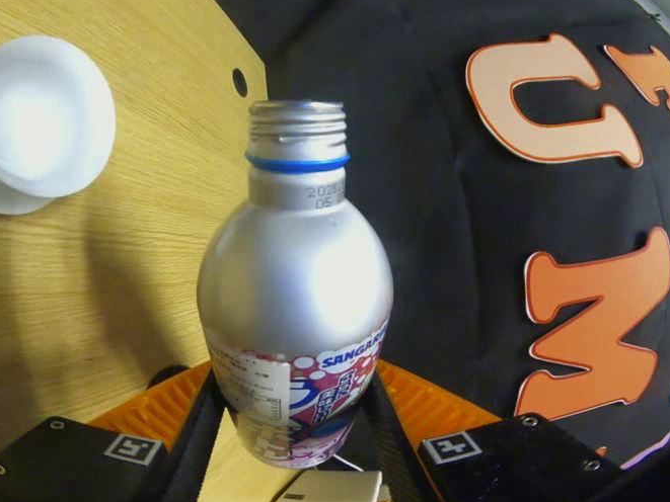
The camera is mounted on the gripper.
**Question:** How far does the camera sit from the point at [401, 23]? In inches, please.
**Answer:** 17.4

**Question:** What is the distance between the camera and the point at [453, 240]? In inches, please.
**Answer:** 17.6

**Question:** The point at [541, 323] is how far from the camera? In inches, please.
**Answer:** 15.6

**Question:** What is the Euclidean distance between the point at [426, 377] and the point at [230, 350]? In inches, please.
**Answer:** 17.6

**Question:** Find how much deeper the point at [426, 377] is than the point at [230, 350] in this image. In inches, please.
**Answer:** 14.5

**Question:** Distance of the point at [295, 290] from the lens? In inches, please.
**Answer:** 3.1

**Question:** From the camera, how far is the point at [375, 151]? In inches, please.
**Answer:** 18.8

